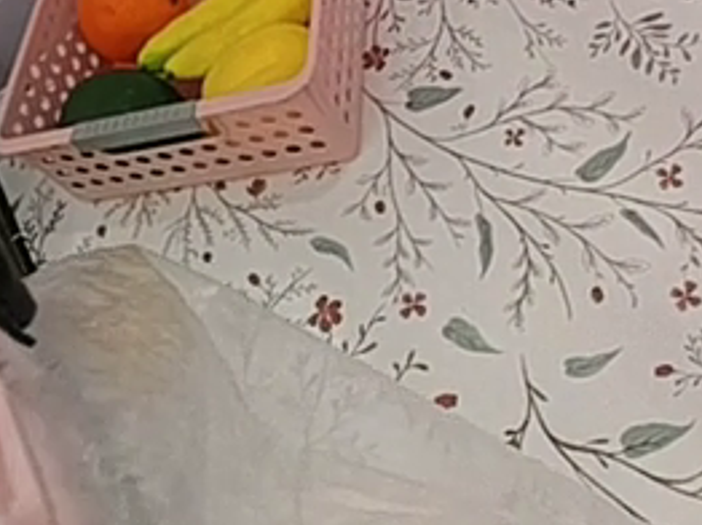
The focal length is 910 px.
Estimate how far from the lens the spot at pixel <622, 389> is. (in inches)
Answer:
15.4 inches
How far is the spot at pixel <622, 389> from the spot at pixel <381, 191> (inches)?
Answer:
6.7 inches
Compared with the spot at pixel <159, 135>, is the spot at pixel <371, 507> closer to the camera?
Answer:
yes
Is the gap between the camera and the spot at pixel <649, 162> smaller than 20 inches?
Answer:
yes
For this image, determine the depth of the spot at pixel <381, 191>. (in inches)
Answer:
19.2 inches
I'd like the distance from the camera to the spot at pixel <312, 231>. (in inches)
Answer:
19.4 inches
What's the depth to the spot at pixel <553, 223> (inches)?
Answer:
17.4 inches
